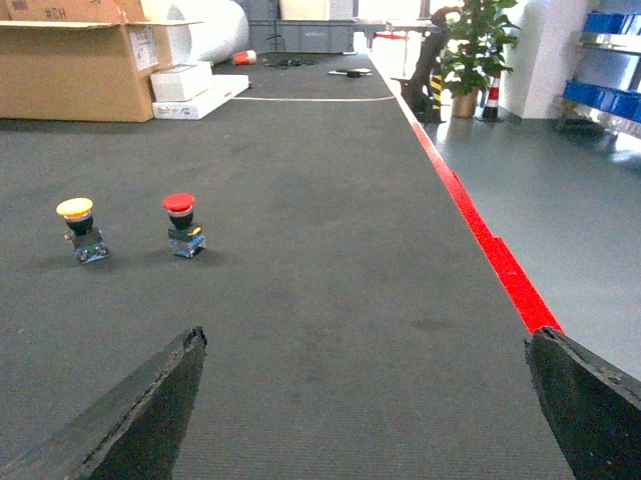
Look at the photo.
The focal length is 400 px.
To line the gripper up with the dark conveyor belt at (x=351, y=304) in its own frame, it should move 0.01 m right and 0.21 m down.
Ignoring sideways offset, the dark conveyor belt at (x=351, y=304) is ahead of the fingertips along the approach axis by 0.28 m.
